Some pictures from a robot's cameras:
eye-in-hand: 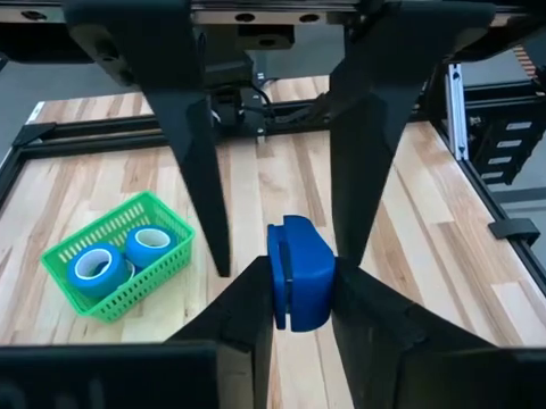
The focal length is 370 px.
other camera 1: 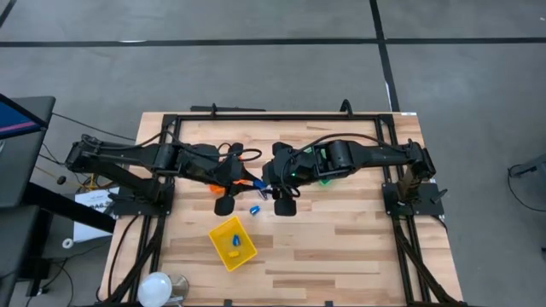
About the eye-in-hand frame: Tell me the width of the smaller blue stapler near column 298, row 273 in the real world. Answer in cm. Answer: 1.6 centimetres
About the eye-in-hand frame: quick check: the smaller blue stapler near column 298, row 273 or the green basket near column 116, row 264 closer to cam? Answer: the smaller blue stapler
